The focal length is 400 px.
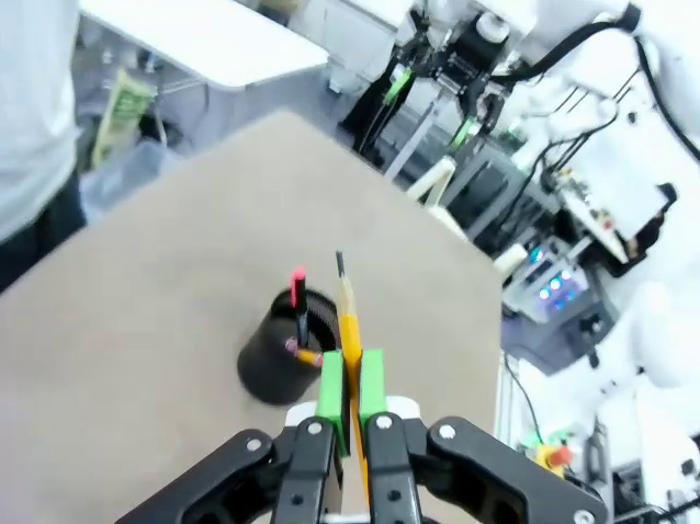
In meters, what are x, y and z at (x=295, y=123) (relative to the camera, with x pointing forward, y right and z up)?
(0.800, -0.114, 0.293)

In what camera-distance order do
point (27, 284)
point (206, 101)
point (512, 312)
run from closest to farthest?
point (27, 284) < point (206, 101) < point (512, 312)

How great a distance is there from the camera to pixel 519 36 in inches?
16.38

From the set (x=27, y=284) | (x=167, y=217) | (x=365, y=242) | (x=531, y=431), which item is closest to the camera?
(x=27, y=284)

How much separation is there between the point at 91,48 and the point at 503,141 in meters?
3.002

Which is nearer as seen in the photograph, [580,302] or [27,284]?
[27,284]

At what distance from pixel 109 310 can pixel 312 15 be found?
388.0 centimetres

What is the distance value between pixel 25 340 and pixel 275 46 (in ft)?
3.484

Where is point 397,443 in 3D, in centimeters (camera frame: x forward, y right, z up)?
(9.6, 1.2, -4.7)

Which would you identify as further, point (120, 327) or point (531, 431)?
point (531, 431)

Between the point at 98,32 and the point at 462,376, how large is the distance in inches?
133.34

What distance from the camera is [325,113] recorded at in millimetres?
3177

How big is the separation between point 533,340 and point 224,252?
2.617 meters

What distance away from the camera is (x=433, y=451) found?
0.095 m

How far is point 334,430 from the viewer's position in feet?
0.351

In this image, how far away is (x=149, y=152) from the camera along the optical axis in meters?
1.624

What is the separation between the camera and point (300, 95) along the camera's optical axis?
3.177m

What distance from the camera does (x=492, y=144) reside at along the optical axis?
2205 mm

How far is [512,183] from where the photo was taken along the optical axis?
86.33 inches

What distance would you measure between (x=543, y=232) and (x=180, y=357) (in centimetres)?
260.0

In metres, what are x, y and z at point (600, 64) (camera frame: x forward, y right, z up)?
(2.764, 2.244, 1.794)

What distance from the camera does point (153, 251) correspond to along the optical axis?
43.3 centimetres

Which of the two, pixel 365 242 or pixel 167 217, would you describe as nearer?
pixel 167 217
